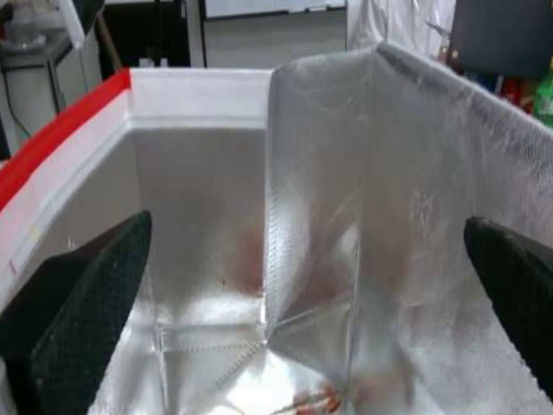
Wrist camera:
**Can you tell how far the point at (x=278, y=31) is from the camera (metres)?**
2.581 m

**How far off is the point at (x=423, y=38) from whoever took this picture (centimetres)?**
163.8 cm

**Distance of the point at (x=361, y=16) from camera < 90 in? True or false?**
true

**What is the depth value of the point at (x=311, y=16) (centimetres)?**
259.3 cm

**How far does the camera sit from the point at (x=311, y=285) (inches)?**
13.2 in

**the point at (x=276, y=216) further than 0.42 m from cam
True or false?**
false

